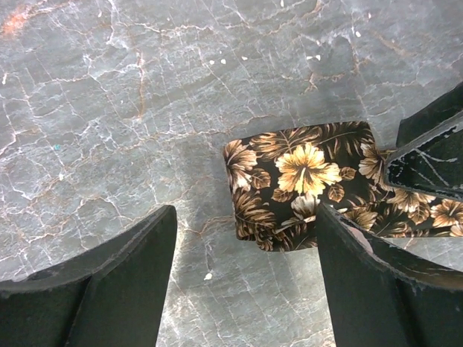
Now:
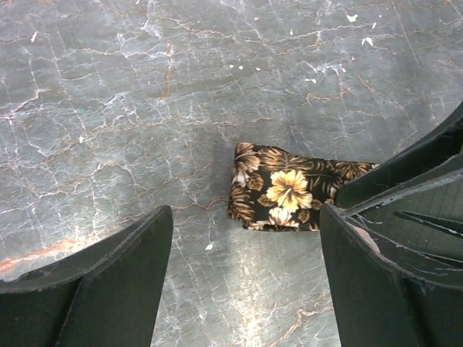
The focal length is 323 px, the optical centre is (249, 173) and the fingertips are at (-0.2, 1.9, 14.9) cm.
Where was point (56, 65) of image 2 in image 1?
[28, 103]
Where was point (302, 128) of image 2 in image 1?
[308, 119]
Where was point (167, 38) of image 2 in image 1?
[135, 47]
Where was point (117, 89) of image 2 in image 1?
[90, 116]
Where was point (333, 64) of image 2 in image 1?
[343, 29]
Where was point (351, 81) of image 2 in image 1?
[370, 46]
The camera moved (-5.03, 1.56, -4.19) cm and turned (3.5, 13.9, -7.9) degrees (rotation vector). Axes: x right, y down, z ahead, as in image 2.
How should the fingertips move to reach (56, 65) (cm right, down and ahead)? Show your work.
In image 1: (28, 103)
Lens distortion: small
Corrected for the turn = (28, 103) rotated by (-3.5, -13.9, 7.9) degrees = (-93, 68)
Shift in x = -93 − 56 = -149 px
Pixels from centre = -93 − 249 = -342 px
Depth = (focal length × move right − pixels from centre × move ahead) / shift = (323 × (-5.03) − (-342) × (-4.19)) / (-149) = (-1624.69 − 1432.98) / (-149) = -3057.67 / (-149) = 20.5 cm
Right of the camera ≈ -12.4 cm
Down from the camera ≈ -6.9 cm
From the fingertips = (right, down, depth) − fingertips = (-12.4, -6.9, 20.5) − (-0.2, 1.9, 14.9) = (-12.2, -8.8, 5.6) cm
Between the fingers? no
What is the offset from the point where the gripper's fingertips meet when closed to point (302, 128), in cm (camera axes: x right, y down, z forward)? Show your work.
In image 1: (308, 119)
Lens distortion: small
Corrected for the turn = (308, 119) rotated by (-3.5, -13.9, 7.9) degrees = (234, 143)
Shift in x = 234 − 302 = -68 px
Pixels from centre = 234 − 249 = -15 px
Depth = (focal length × move right − pixels from centre × move ahead) / shift = (323 × (-5.03) − (-15) × (-4.19)) / (-68) = (-1624.69 − 62.85) / (-68) = -1687.54 / (-68) = 24.8 cm
Right of the camera = (x − centre x) × depth / focal length = (302 − 249) × 24.8 / 323 = 4.1 cm
Down from the camera = (y − centre y) × depth / focal length = (128 − 173) × 24.8 / 323 = -3.5 cm
From the fingertips = (right, down, depth) − fingertips = (4.1, -3.5, 24.8) − (-0.2, 1.9, 14.9) = (4.3, -5.4, 9.9) cm
Between the fingers? no
